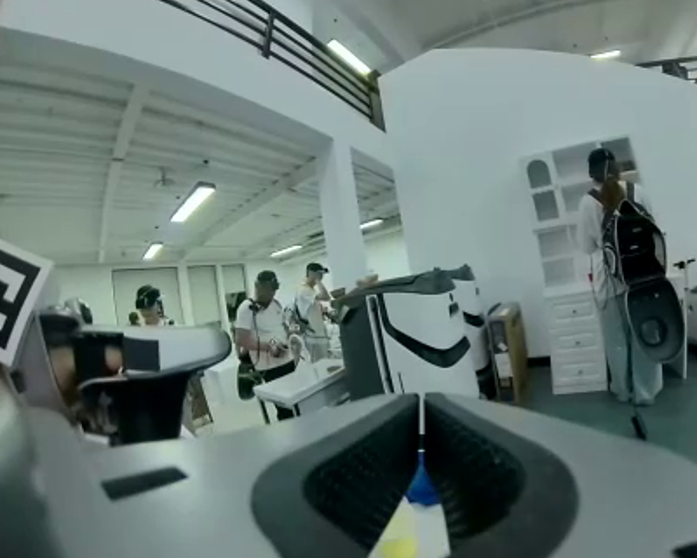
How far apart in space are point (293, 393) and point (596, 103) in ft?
10.53

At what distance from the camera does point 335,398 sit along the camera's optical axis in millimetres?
1756

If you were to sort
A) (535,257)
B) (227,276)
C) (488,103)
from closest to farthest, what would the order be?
(535,257), (488,103), (227,276)

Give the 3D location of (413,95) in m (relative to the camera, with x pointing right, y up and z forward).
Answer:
(0.622, 2.048, 2.456)

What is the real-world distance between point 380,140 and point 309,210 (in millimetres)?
2153

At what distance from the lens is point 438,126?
2294 mm

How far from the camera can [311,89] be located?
6.441 feet

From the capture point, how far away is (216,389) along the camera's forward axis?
3567 mm

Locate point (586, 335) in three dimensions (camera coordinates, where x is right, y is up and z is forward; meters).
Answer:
(1.476, -0.399, 1.207)

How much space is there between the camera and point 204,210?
380.6cm

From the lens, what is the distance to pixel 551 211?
1563 millimetres

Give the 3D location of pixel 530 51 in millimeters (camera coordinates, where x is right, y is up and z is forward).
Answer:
(1595, 2230, 1574)

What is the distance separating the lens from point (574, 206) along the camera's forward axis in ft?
4.73

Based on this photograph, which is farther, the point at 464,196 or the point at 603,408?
the point at 464,196

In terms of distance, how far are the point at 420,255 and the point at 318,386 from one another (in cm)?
158.6

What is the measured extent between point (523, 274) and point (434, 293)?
1.21 metres

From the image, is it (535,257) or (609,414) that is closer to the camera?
(609,414)

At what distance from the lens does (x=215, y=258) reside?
5.91 meters

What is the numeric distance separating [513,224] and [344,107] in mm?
1936

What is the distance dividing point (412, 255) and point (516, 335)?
132.8 centimetres

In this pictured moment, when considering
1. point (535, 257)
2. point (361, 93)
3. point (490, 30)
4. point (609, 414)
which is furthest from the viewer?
point (490, 30)

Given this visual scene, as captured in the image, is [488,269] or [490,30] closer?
[488,269]

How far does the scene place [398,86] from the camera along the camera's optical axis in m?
2.58
